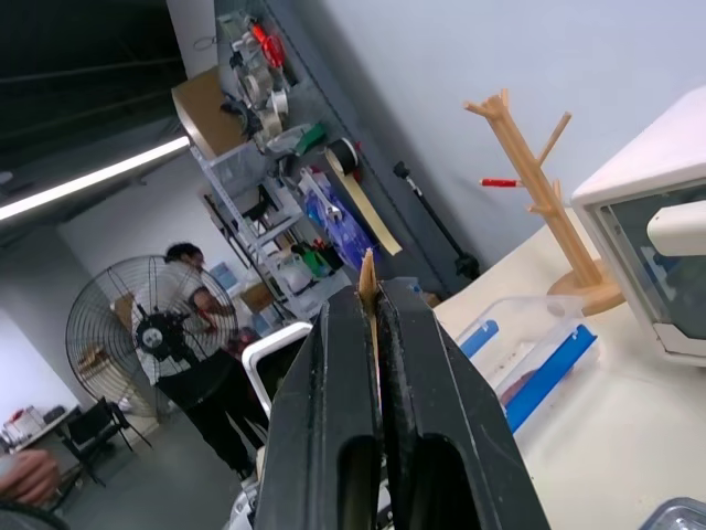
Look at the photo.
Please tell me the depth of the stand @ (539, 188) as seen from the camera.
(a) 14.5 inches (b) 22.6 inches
(b) 22.6 inches
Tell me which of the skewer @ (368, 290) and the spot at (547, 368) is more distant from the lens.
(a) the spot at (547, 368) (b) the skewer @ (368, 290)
(a) the spot at (547, 368)
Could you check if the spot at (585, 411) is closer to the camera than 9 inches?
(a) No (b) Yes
(a) No
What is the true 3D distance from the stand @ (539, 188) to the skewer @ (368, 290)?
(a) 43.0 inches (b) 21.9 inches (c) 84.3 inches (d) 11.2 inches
(b) 21.9 inches
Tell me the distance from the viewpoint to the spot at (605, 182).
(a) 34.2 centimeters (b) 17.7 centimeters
(a) 34.2 centimeters
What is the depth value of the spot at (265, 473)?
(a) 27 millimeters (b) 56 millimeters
(b) 56 millimeters
